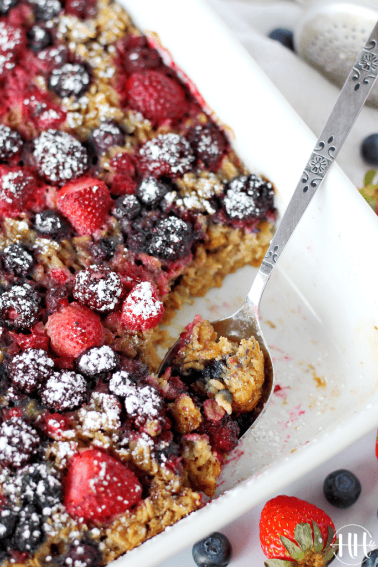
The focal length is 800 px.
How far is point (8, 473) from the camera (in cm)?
28.7
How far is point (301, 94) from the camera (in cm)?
43.4
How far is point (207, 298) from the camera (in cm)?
37.8
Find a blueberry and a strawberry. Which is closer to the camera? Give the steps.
Blueberry: at (341, 488), depth ≈ 33.6 cm
Strawberry: at (99, 486), depth ≈ 28.1 cm
Compare the depths: 28.1 < 33.6
Closer to the camera: strawberry
